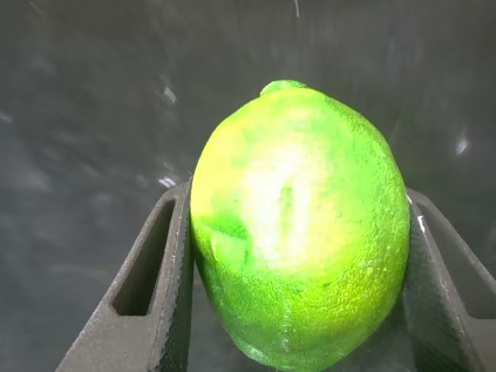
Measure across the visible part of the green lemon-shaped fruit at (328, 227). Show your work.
Real span ≈ 5.6 cm
Opposite edges: (192, 227), (408, 227)
Apparent span = 408 - 192 = 216 px
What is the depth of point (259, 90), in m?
0.156
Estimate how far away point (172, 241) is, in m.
0.097
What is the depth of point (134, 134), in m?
0.159
